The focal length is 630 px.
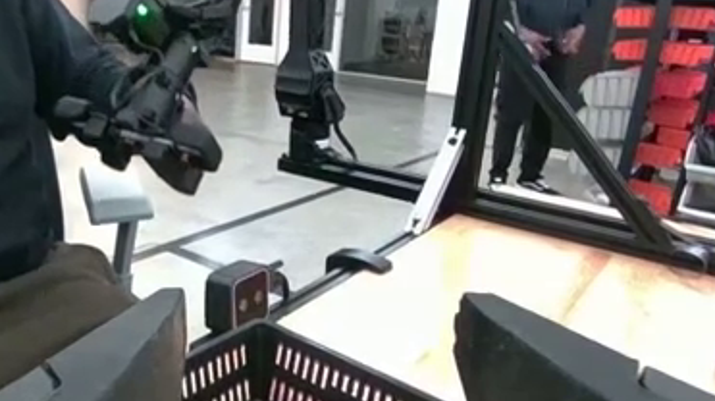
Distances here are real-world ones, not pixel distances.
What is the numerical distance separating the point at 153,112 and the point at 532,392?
48.5 cm

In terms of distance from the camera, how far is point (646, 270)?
697 millimetres

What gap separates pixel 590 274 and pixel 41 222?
0.533 m

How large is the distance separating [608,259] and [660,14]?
210.3 centimetres

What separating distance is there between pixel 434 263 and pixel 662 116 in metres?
2.356

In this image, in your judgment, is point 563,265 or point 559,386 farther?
point 563,265

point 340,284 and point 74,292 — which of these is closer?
point 74,292

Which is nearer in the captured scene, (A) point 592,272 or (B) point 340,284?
(B) point 340,284

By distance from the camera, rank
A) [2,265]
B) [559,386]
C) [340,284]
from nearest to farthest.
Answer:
1. [559,386]
2. [2,265]
3. [340,284]

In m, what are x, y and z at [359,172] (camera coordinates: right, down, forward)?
(-0.001, -0.040, 0.920)

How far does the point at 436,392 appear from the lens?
0.439m

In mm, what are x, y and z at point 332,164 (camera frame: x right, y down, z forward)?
(-40, -53, 940)

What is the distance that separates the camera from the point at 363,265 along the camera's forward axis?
0.629 m

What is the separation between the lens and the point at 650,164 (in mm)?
2746

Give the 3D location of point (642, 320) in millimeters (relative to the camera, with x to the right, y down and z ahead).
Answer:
(241, 104, 582)

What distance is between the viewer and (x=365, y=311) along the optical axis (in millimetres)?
538

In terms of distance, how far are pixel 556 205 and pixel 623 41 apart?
2.132 meters

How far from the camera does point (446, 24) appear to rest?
15.164 ft

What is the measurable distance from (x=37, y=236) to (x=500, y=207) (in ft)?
1.774

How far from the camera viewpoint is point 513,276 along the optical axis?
64.8 cm

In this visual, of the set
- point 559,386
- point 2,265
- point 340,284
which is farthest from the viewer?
point 340,284

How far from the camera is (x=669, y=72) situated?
2643 mm

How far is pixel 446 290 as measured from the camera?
600 mm
